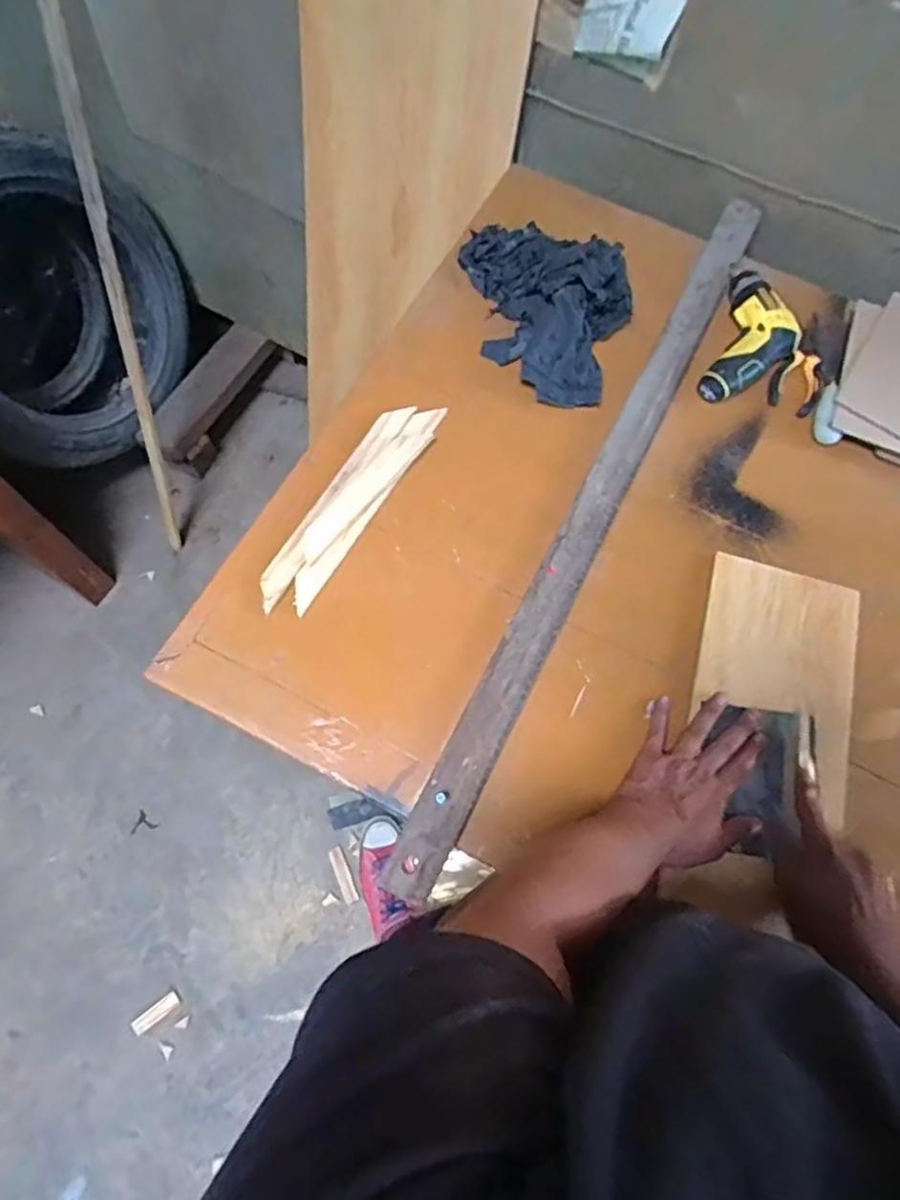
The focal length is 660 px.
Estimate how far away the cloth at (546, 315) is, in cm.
79.8
